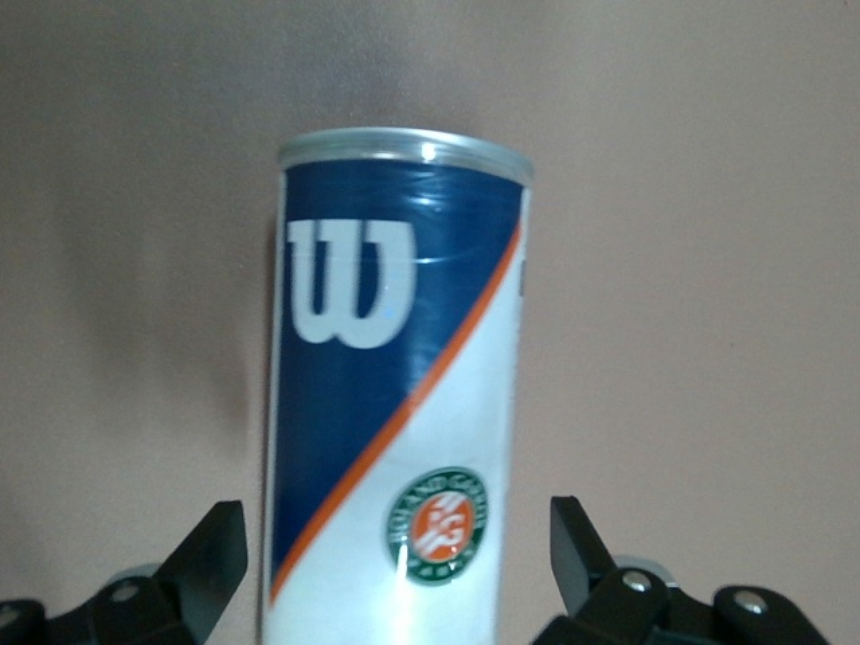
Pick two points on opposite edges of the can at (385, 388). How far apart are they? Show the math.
Real span ~ 6.3 cm
Endpoints: (272, 383), (512, 395)
Apparent span = sqrt((512 - 272)**2 + (395 - 383)**2) = 240 px
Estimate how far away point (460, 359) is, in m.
0.13
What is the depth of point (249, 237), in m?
0.18
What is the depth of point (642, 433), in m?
0.22
